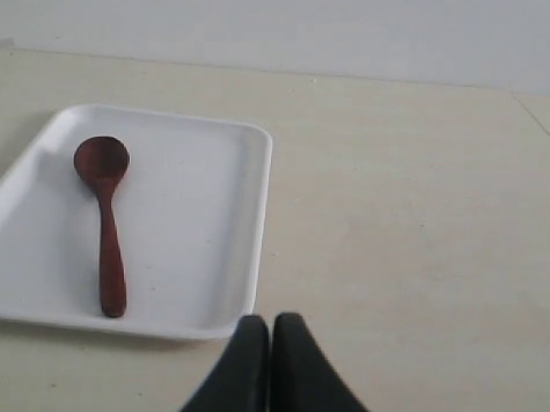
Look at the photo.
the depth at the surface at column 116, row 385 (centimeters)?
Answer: 30.3
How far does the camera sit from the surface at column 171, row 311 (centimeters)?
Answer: 35.0
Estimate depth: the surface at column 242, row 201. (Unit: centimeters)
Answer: 44.9
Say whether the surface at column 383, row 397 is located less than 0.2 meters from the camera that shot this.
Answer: no
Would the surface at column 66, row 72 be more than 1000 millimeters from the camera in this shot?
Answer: no
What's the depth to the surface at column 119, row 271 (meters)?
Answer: 0.365
